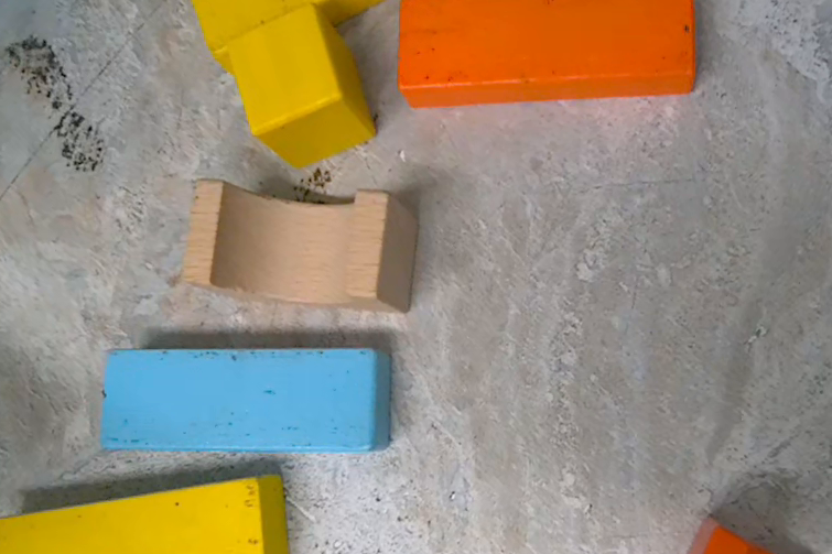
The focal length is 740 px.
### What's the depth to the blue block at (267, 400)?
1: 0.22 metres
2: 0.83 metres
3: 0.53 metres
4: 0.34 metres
1

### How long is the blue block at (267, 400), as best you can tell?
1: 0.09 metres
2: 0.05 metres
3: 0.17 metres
1

